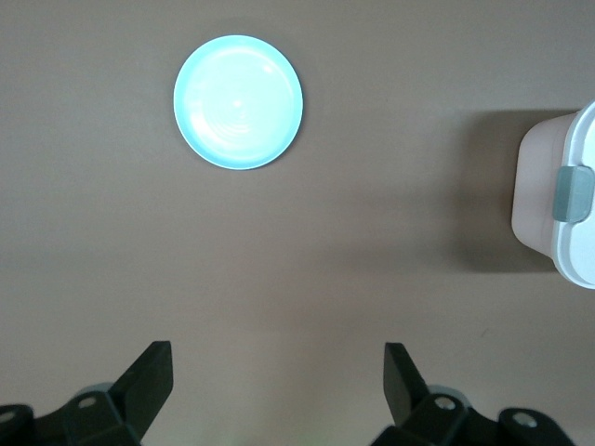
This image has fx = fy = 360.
Q: Pick the farther one: the light blue plate seen at (238,102) or the spot at pixel (484,348). Reply in plain English.
A: The spot at pixel (484,348) is further away.
Q: How much farther into the scene does the spot at pixel (488,78) lie than the handle seen at (574,194)? Reply in plain English.
A: by 12.4 centimeters
Q: In three-dimensional space, how far apart are the spot at pixel (52,93) and the light blue plate seen at (238,102)? Reply in plain English.
A: It's about 27.3 centimeters.
Q: If I'm looking through this camera, how far away is the spot at pixel (376,334)? Reply in plain English.
A: Maybe 60.6 centimeters.
